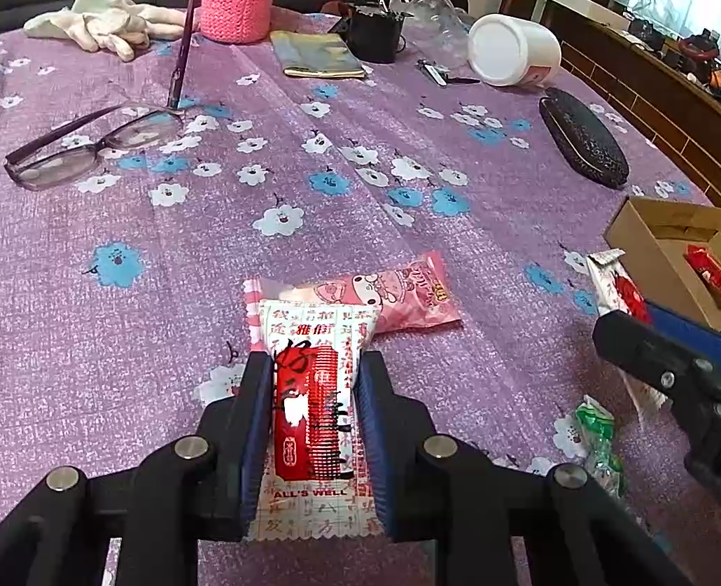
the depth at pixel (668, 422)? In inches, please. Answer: 7.4
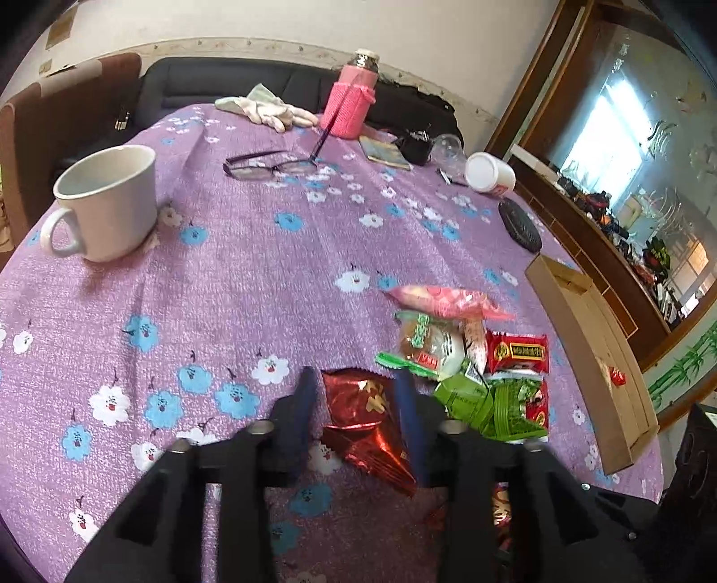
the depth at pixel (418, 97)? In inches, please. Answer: 48.6
